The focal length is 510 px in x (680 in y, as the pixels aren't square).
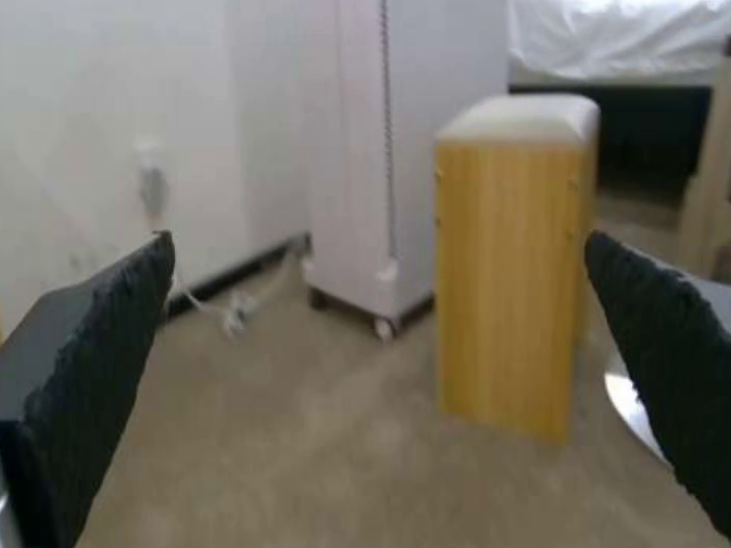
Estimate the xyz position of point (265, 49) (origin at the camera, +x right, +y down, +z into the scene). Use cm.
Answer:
(-31.2, -52.2, 153.4)

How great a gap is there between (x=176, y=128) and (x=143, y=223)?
0.707ft

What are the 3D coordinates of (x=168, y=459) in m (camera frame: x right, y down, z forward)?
(-0.373, 0.263, 0.942)

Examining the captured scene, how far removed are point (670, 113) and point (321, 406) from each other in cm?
153.5

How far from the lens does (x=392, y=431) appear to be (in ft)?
3.186

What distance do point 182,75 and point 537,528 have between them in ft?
3.868

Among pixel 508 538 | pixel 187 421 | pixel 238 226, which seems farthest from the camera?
pixel 238 226

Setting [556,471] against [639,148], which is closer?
[556,471]

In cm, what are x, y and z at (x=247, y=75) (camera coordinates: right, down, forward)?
(-35.9, -45.1, 150.1)

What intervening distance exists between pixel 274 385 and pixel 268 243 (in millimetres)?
607

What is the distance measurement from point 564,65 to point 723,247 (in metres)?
0.828

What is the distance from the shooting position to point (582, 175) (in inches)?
31.62

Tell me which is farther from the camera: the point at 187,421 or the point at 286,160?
the point at 286,160

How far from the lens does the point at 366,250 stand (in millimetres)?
1204

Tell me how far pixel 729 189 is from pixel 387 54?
94.0cm

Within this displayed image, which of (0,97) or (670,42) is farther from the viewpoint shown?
(670,42)

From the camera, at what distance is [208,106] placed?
4.668 ft

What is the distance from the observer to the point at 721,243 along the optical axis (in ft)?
4.389

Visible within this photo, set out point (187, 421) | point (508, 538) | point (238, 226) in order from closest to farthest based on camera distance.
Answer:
point (508, 538), point (187, 421), point (238, 226)

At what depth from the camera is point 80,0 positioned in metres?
1.138

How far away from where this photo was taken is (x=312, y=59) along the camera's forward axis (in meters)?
1.171

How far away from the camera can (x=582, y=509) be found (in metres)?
0.796

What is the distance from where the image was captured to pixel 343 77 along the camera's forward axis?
3.700 feet
